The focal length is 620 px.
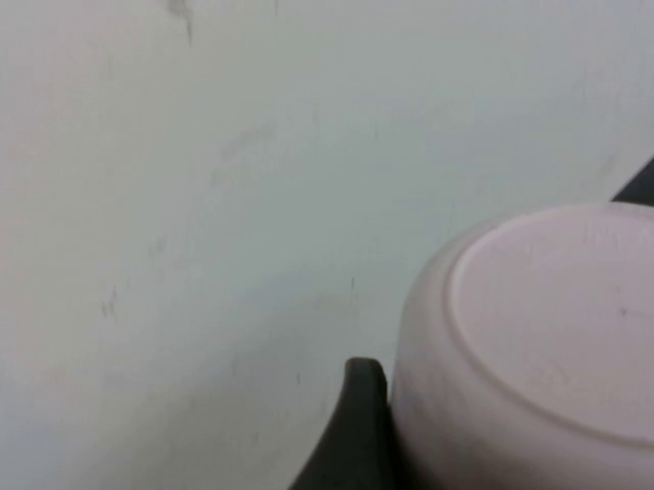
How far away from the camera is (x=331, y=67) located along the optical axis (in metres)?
0.238

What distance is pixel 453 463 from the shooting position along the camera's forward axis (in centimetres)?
8.0

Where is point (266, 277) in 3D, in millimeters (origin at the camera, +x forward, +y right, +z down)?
(254, -26, 11)

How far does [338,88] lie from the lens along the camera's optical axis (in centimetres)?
24.4

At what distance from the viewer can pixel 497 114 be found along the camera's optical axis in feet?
1.074

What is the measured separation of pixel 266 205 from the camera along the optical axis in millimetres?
239

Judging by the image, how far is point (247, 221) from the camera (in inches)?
9.30

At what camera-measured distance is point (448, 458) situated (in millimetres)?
81

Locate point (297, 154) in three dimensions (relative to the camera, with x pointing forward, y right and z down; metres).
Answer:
(0.241, -0.012, -0.037)

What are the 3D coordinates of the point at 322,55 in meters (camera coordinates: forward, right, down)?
(0.233, -0.003, -0.073)

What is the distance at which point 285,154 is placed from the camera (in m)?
0.237

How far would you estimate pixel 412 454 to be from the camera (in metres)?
0.083
